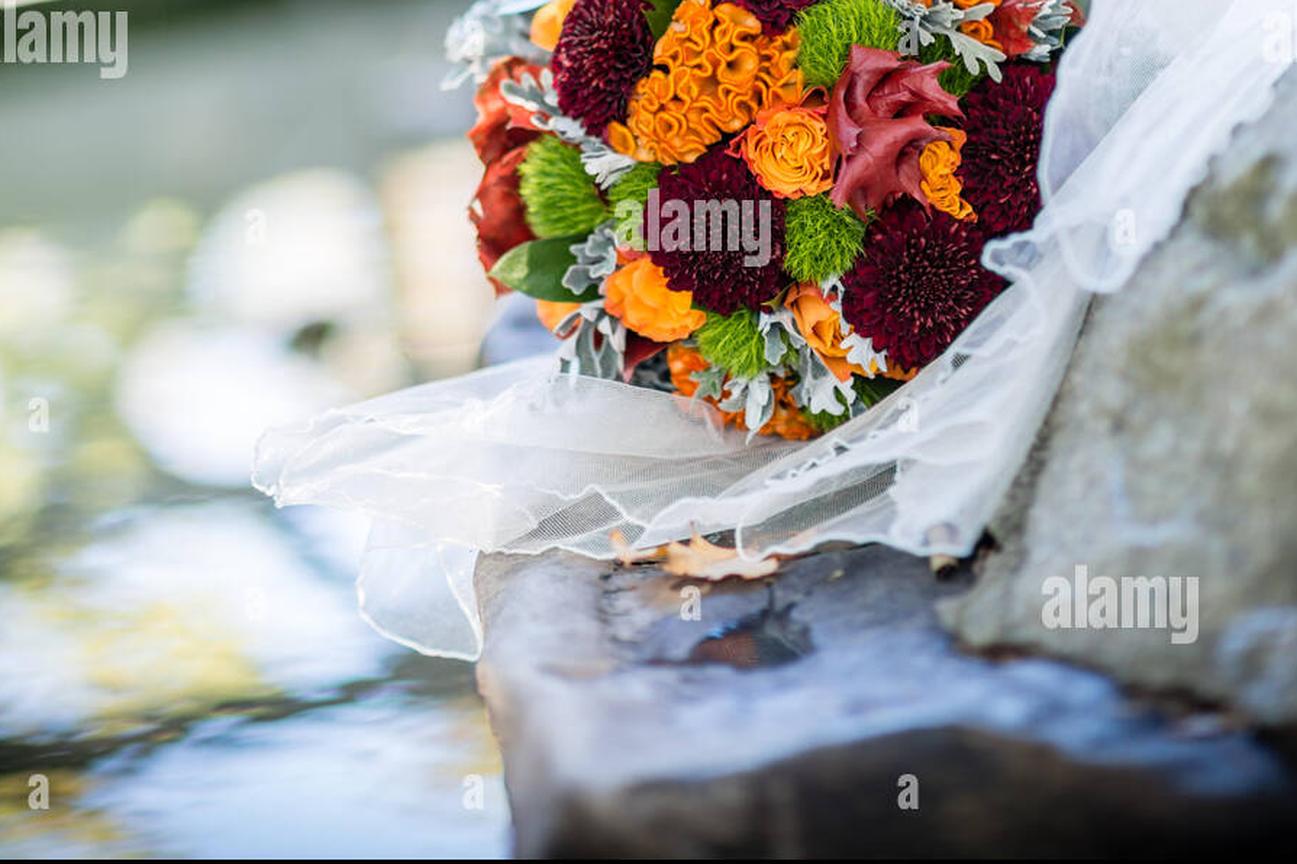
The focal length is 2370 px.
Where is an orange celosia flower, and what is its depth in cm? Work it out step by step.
Position in the image: (706, 83)
Opposite edges: (618, 151), (793, 28)
Span in pixels = sqrt((793 - 618)^2 + (151 - 28)^2) = 214 px
Actual span ≈ 8.6 cm
Distance from the camera = focal length * actual span / span in pixels = 2370 * 8.6 / 214 = 95.2 cm
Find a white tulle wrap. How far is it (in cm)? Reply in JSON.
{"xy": [999, 371], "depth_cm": 90.3}
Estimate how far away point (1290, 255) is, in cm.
81.9
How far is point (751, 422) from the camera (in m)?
0.996
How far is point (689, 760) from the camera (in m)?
0.817
